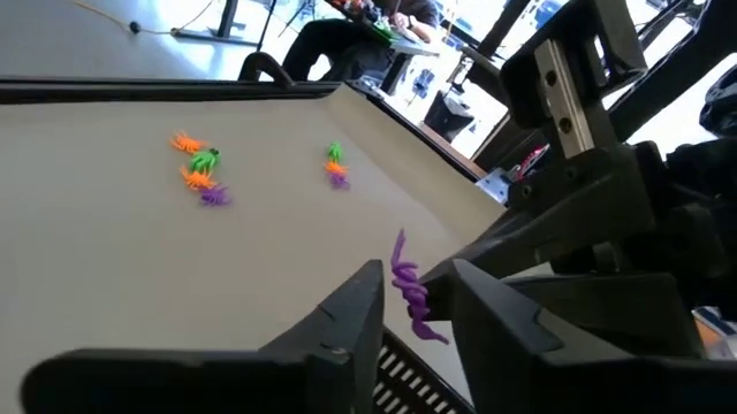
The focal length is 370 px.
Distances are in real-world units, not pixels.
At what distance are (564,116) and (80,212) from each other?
1.024ft

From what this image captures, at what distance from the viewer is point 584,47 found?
0.479 ft

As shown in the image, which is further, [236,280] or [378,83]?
[378,83]

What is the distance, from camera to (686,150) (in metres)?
0.14

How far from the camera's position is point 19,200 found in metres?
0.25

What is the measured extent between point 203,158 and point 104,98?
0.370 ft

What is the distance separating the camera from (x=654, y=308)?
0.389 feet

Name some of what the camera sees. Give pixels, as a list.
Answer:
- small purple spider (409, 292)

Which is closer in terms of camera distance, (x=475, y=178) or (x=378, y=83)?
(x=475, y=178)

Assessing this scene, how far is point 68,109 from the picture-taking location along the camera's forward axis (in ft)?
1.09

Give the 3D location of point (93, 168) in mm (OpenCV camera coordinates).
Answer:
(-225, -34, 299)

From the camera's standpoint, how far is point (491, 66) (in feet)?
3.16

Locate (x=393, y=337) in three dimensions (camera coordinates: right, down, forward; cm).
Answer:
(1.4, 8.4, 24.6)

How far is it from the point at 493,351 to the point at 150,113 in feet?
1.38

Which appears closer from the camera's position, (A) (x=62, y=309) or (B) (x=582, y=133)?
(B) (x=582, y=133)

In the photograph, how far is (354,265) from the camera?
1.198ft

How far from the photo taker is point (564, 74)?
14.8cm

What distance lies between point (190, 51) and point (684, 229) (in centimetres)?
275.0
